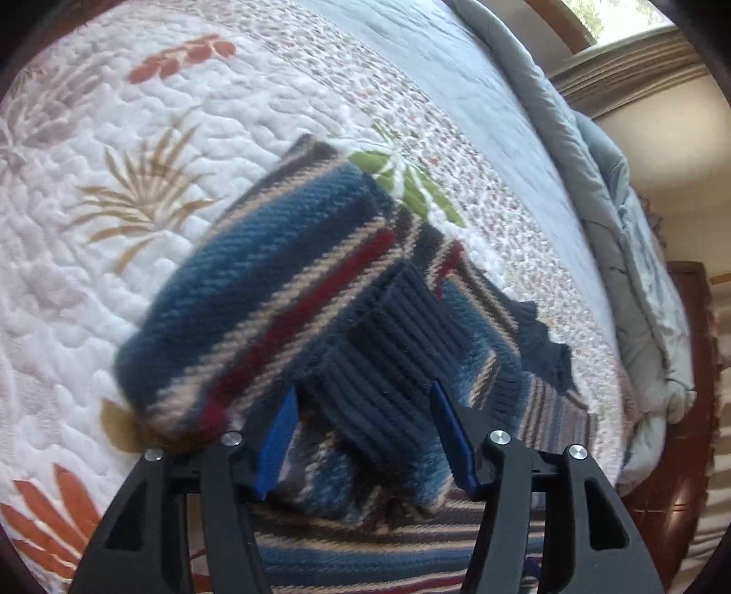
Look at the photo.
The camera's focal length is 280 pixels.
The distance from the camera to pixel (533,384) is 9.7 inches.
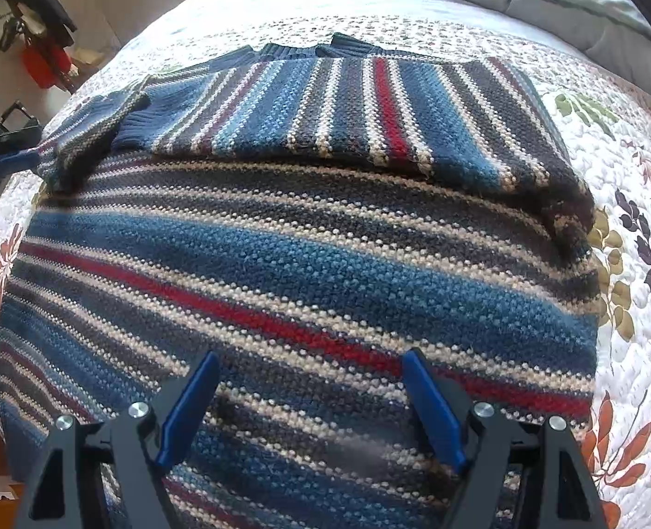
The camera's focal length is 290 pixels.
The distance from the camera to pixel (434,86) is 7.0 inches.
